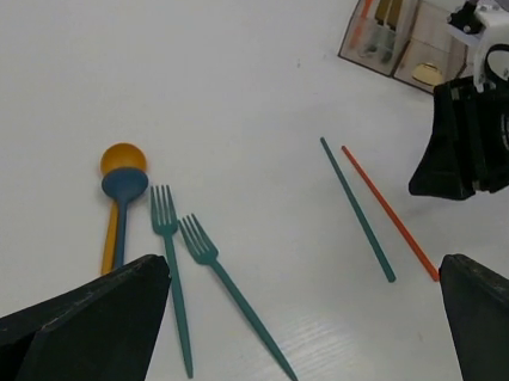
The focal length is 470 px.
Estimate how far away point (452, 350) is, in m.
0.447
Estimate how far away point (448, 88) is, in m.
0.380
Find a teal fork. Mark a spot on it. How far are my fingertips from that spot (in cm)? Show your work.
Where the fingertips would meet: at (302, 264), depth ≈ 14.9 cm
Teal fork: at (204, 253), depth ≈ 42.9 cm
Forward = object depth - fingertip depth = 42.9 - 14.9 = 28.0 cm
Right of the fingertips ≈ -10.1 cm
Down from the fingertips ≈ 2.1 cm
Total distance = sqrt(forward^2 + right^2 + down^2) = sqrt(28.0^2 + (-10.1)^2 + 2.1^2) = 29.8 cm
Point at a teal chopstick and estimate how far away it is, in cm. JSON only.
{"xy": [345, 185], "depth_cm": 51.6}
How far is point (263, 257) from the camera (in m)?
0.446
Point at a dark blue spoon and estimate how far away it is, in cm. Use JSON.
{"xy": [124, 183], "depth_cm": 43.2}
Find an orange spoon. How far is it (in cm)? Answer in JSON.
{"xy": [120, 155], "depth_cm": 44.8}
